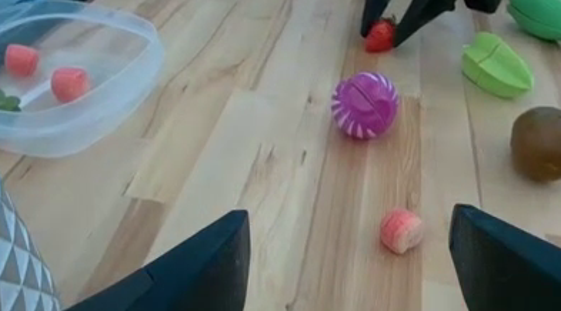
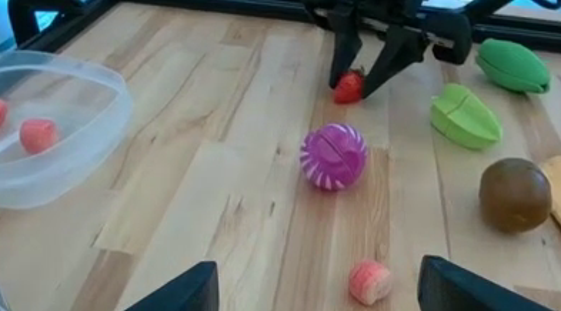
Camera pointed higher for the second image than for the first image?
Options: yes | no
yes
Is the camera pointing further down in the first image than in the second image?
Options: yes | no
yes
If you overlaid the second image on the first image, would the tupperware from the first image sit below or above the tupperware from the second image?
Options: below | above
above
